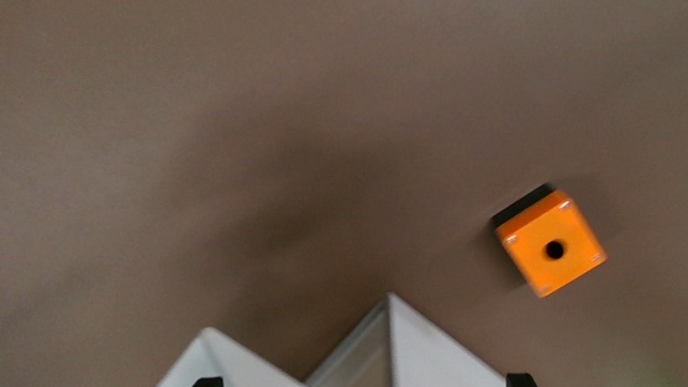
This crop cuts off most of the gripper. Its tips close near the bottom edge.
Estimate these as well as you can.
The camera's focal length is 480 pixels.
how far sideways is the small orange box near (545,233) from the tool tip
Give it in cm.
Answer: Right by 15.4 centimeters
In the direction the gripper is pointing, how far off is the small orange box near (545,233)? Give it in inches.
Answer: Around 11.5 inches
